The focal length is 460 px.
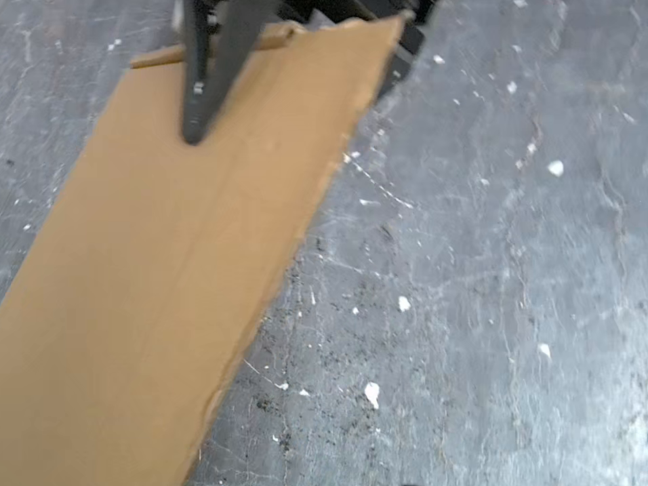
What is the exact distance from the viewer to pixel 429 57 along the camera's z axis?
1.092 ft

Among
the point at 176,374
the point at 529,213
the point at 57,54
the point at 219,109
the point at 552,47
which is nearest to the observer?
the point at 176,374

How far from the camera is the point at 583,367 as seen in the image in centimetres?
27.0

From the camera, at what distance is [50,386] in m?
0.188

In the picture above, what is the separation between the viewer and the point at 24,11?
39.6 cm

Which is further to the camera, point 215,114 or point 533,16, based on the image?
point 533,16

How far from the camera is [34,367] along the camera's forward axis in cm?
20.2

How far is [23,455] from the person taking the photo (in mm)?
177

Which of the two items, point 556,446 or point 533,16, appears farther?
point 533,16

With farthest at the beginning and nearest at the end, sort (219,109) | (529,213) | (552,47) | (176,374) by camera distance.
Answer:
(552,47), (529,213), (219,109), (176,374)

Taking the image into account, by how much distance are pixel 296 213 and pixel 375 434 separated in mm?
161

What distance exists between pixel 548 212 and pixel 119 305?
24.1cm

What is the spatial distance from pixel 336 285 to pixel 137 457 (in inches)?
6.64

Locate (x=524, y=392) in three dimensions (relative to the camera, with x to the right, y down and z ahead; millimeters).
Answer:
(100, 74, 267)

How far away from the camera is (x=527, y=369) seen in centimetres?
27.1

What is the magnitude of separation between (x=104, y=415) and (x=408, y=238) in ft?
0.656

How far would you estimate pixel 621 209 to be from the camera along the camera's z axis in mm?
292

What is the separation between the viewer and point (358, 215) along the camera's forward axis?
304 mm

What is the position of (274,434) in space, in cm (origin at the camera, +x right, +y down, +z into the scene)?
(-3.1, 10.6, 26.8)

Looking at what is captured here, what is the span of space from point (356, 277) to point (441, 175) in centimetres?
7.9

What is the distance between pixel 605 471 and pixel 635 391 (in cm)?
4.0

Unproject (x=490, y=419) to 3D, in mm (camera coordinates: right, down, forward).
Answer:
(83, 87, 264)

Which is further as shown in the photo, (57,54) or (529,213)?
(57,54)
